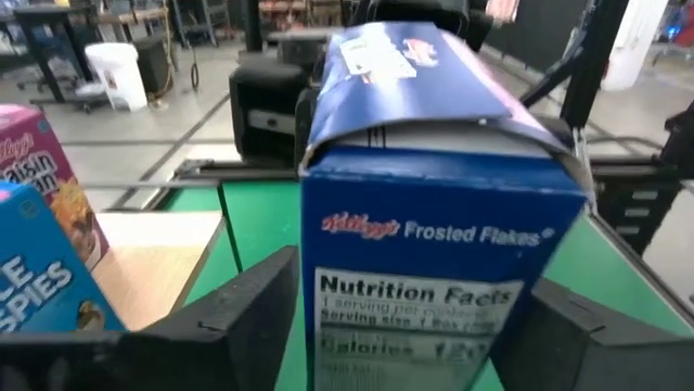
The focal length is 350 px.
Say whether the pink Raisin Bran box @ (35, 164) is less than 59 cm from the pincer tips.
yep

